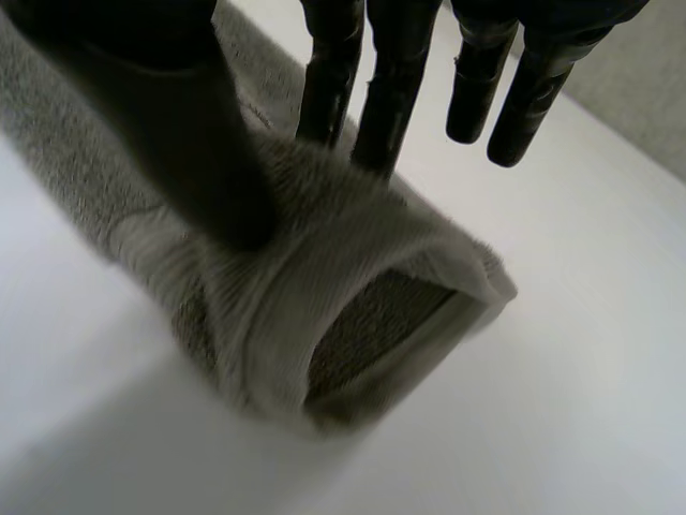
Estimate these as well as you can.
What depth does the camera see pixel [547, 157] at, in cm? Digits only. 46.6
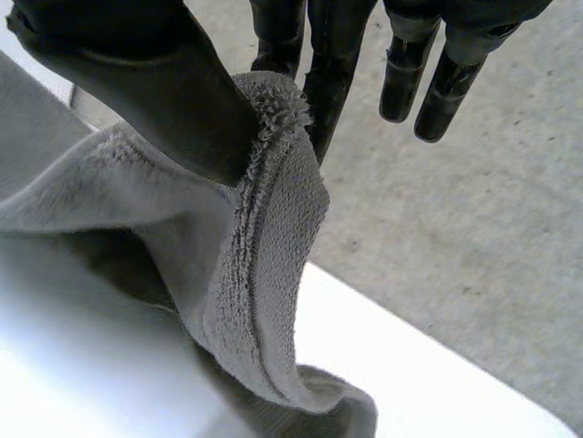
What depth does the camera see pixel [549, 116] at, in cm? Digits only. 51.9
